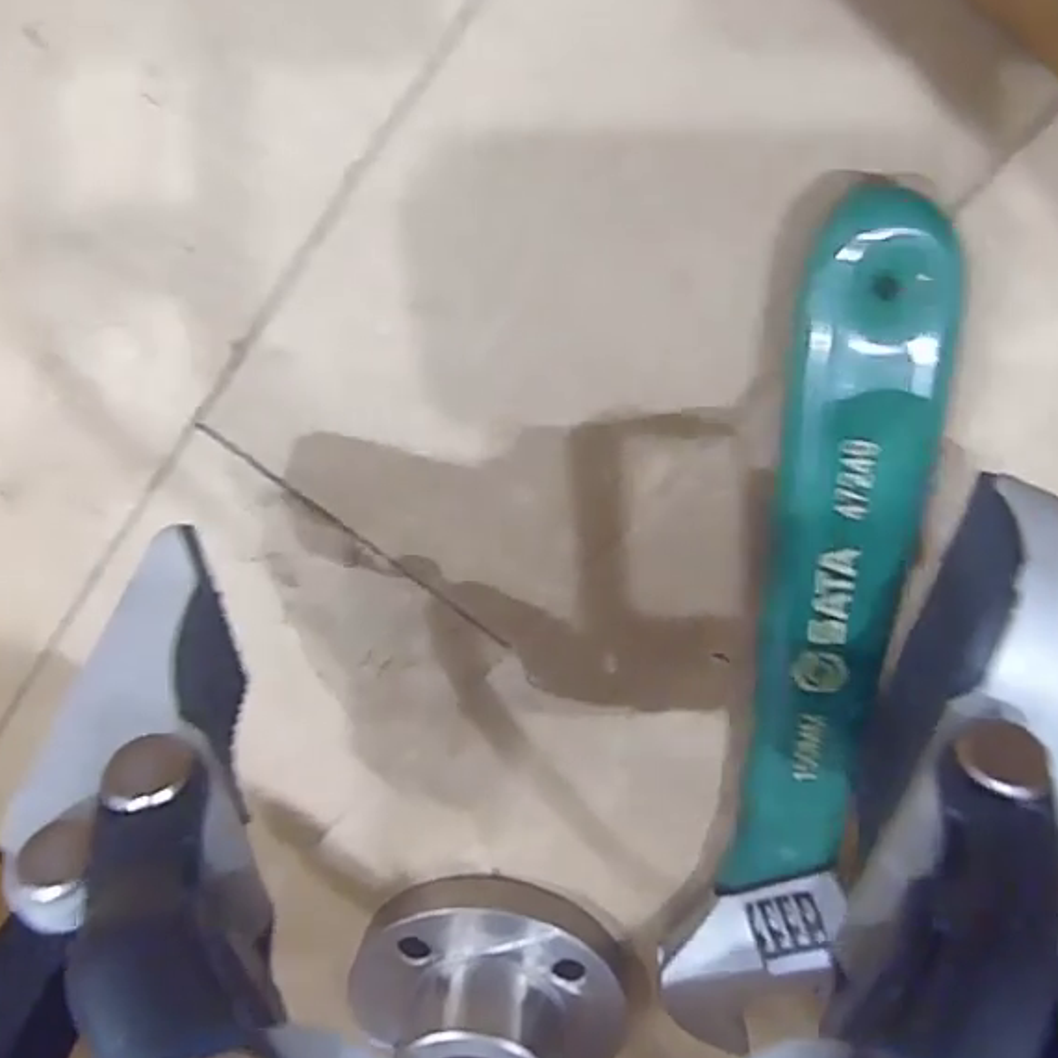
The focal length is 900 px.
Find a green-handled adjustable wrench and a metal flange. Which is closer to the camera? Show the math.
Green-handled adjustable wrench: at (878, 312), depth ≈ 11.1 cm
Metal flange: at (490, 986), depth ≈ 16.8 cm
Depths: 11.1 < 16.8
Closer to the camera: green-handled adjustable wrench
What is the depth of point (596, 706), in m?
0.153
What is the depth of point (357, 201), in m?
0.122
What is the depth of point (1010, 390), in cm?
12.3
